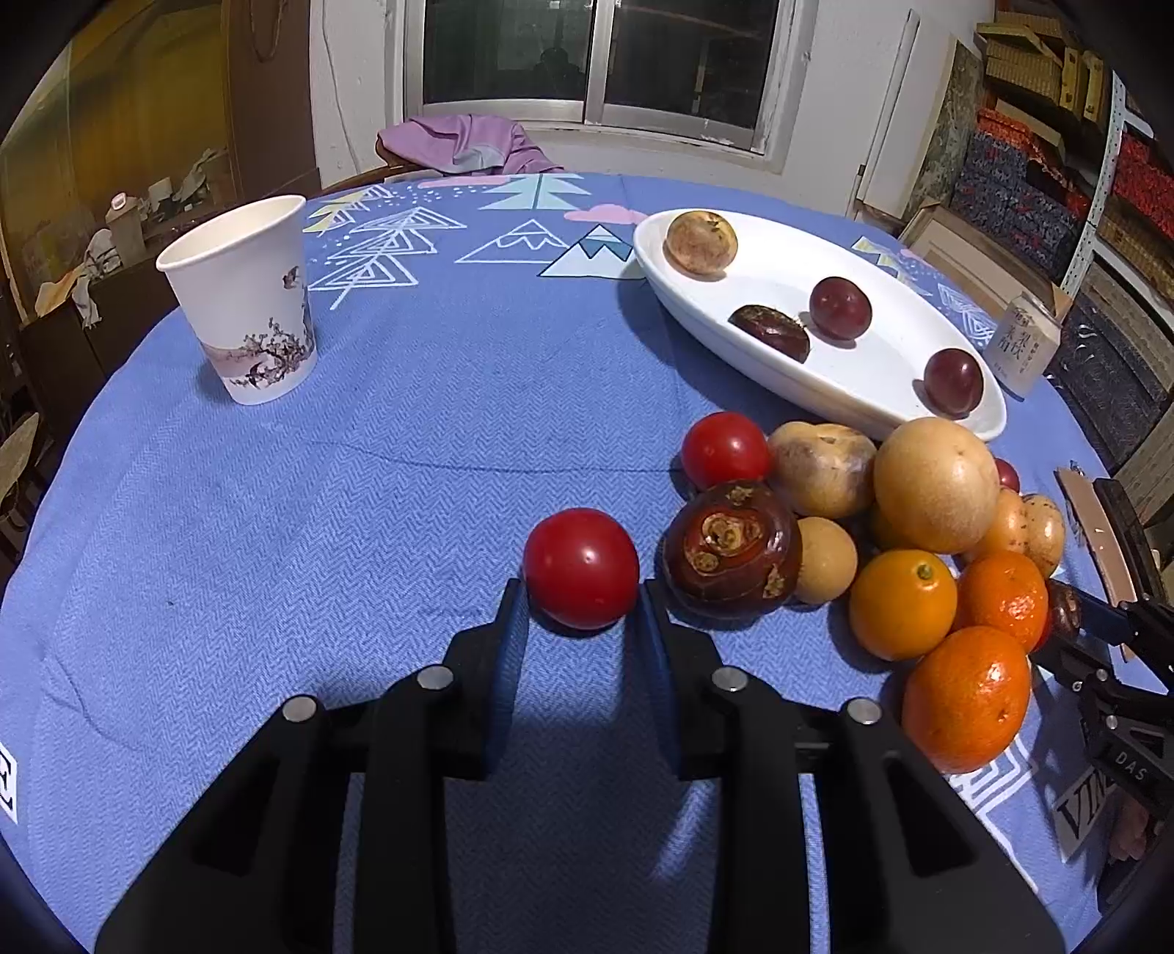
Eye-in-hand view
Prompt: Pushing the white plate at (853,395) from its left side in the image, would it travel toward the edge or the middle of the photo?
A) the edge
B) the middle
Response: A) the edge

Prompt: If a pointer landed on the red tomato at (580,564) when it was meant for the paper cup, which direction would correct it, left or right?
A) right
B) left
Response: B) left

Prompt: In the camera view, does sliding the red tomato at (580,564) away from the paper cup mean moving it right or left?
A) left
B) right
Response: B) right

